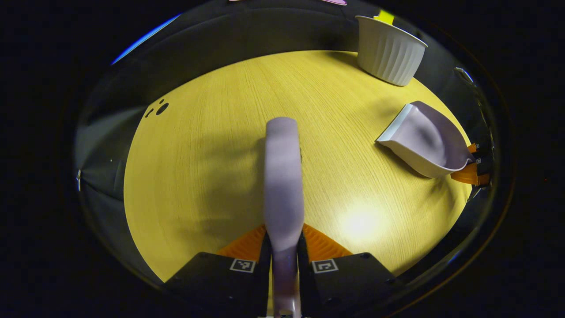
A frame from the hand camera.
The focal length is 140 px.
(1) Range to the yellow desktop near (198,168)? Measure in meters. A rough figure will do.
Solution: 0.19
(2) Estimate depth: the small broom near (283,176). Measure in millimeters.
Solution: 118
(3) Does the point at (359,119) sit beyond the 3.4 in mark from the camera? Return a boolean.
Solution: True
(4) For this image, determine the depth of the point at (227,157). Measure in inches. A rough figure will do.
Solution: 8
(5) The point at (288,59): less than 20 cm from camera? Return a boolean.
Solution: False
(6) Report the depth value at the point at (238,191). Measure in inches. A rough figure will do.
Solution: 7
